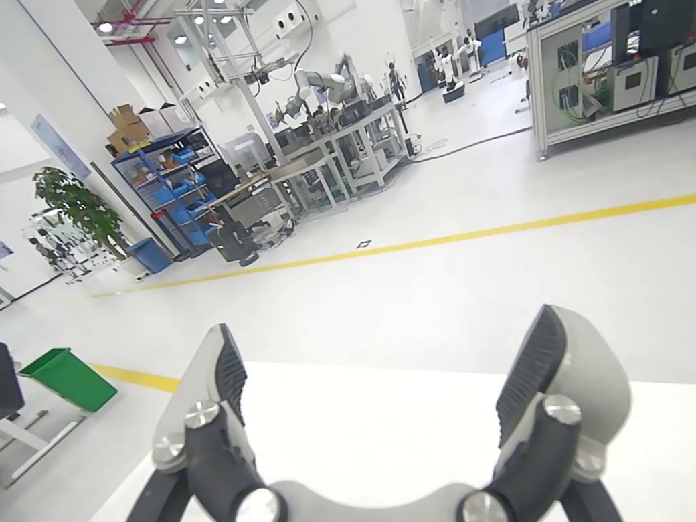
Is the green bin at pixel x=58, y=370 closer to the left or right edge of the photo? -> Left
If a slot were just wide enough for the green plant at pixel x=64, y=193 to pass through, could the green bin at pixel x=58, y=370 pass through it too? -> Yes
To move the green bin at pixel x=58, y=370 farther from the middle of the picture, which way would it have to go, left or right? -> Left
